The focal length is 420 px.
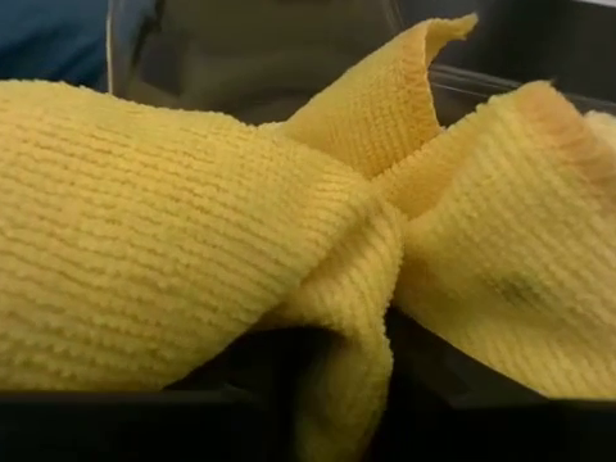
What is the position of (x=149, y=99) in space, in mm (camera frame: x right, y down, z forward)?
(-68, -56, 173)

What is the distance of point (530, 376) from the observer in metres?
0.070

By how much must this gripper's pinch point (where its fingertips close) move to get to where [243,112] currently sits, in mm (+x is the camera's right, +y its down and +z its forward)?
(-31, -69, 62)

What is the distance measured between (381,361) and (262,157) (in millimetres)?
39

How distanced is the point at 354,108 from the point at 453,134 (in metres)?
0.026

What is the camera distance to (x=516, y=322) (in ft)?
0.240

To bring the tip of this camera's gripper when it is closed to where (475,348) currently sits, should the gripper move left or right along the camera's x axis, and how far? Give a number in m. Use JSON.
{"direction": "right", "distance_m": 0.026}

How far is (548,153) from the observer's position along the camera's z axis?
0.067 metres

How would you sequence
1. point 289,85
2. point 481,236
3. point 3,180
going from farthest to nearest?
point 289,85 → point 481,236 → point 3,180

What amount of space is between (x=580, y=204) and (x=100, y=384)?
0.247ft

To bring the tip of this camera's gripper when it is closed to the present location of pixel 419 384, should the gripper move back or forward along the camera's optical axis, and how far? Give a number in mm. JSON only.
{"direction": "back", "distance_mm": 44}

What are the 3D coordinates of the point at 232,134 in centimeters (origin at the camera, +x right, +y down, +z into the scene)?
(-1.2, -1.6, 6.8)

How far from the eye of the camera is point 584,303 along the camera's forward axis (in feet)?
0.225

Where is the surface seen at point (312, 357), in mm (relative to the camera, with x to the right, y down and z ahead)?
(1, 23, 74)

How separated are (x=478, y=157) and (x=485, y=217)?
11 millimetres

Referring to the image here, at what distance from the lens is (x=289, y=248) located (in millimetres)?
64

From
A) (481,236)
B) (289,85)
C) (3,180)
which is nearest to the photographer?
(3,180)

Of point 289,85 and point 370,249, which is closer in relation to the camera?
point 370,249

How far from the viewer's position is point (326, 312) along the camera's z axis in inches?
2.63

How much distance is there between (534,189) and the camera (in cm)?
6.8

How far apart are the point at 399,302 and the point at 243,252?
4.0 cm

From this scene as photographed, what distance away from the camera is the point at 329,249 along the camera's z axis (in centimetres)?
6.9

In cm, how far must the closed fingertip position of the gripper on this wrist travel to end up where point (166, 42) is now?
14.1

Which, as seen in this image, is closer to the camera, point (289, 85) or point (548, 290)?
point (548, 290)

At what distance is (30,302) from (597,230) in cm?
8.2

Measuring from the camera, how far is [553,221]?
68 mm
